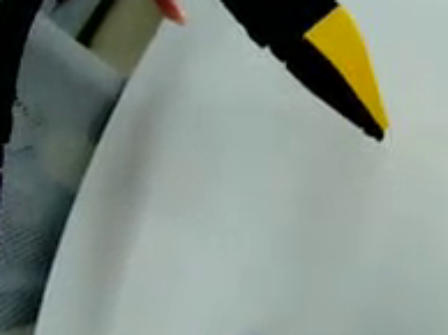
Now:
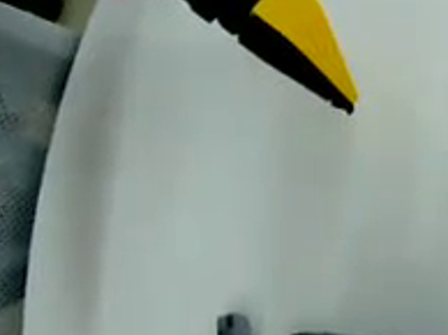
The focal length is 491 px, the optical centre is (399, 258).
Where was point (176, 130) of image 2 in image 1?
[209, 170]
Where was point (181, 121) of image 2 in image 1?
[214, 162]
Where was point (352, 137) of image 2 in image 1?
[374, 178]
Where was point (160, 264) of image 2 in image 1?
[180, 288]
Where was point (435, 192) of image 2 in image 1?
[441, 240]
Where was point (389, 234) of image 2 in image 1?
[397, 274]
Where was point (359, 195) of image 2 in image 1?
[372, 239]
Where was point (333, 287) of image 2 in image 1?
[343, 319]
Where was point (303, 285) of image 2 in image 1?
[315, 316]
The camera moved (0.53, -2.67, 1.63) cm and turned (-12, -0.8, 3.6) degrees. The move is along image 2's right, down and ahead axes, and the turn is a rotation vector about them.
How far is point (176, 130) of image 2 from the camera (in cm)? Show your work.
Same point in image 1: (209, 170)
Lens distortion: too large to triangulate
Depth ≈ 20.0 cm
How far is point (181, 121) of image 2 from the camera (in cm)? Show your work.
Same point in image 1: (214, 162)
Lens distortion: too large to triangulate
Depth ≈ 20.0 cm
